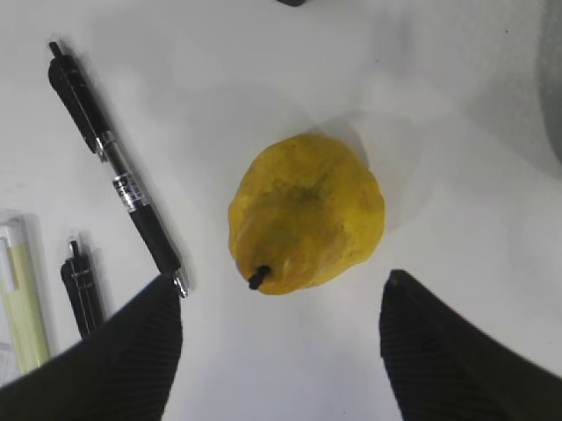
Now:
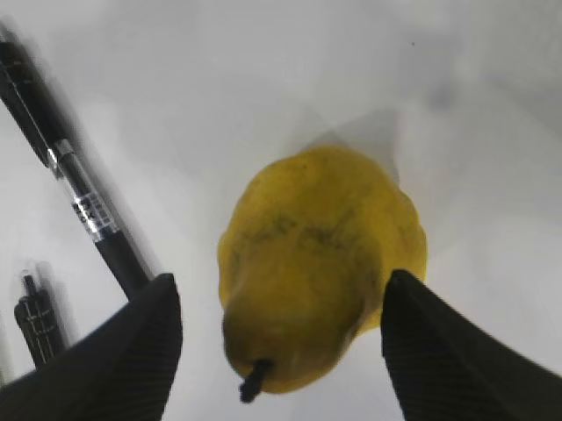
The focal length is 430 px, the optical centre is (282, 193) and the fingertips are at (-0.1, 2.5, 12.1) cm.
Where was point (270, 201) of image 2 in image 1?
[268, 170]
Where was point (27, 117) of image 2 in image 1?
[81, 113]
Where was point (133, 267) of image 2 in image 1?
[158, 235]
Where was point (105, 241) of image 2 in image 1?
[137, 212]
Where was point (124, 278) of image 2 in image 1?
[152, 243]
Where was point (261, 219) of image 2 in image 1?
[261, 183]
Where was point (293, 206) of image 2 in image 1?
[285, 172]
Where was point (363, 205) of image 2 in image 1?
[335, 170]
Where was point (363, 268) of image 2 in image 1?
[334, 212]
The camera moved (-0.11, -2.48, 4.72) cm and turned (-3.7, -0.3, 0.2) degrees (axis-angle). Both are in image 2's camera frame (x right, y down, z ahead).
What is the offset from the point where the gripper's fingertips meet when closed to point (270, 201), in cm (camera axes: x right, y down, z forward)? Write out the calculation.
Same point in image 1: (268, 170)
Lens distortion: small
Without the rotation = (268, 170) rotated by (3.7, 0.3, -0.2) degrees = (270, 142)
Shift in y = 142 - 201 = -59 px
Pixels from centre = 142 - 193 = -51 px
Depth = (focal length × move down - pixels from centre × move ahead) / shift = (430 × (-2.48) - (-51) × 4.72) / (-59) = (-1066.4 - (-240.72)) / (-59) = -825.68 / (-59) = 14.0 cm
Right of the camera = (x - centre x) × depth / focal length = (270 - 282) × 14.0 / 430 = -0.4 cm
Down from the camera = (y - centre y) × depth / focal length = (201 - 193) × 14.0 / 430 = 0.3 cm
From the fingertips = (right, down, depth) - fingertips = (-0.4, 0.3, 14.0) - (-0.1, 2.5, 12.1) = (-0.3, -2.2, 1.9) cm
Between the fingers? no
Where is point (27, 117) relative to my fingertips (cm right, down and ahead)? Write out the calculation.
Same point in image 1: (81, 113)
Lens distortion: small
Without the rotation = (81, 113) rotated by (3.7, 0.3, -0.2) degrees = (81, 85)
Shift in x = 81 - 27 = 54 px
Pixels from centre = 81 - 282 = -201 px
Depth = (focal length × move right - pixels from centre × move ahead) / shift = (430 × (-0.11) - (-201) × 4.72) / 54 = (-47.3 - (-948.72)) / 54 = 901.42 / 54 = 16.7 cm
Right of the camera = (x - centre x) × depth / focal length = (27 - 282) × 16.7 / 430 = -9.9 cm
Down from the camera = (y - centre y) × depth / focal length = (117 - 193) × 16.7 / 430 = -3.0 cm
From the fingertips = (right, down, depth) - fingertips = (-9.9, -3.0, 16.7) - (-0.1, 2.5, 12.1) = (-9.8, -5.5, 4.6) cm
Between the fingers? no
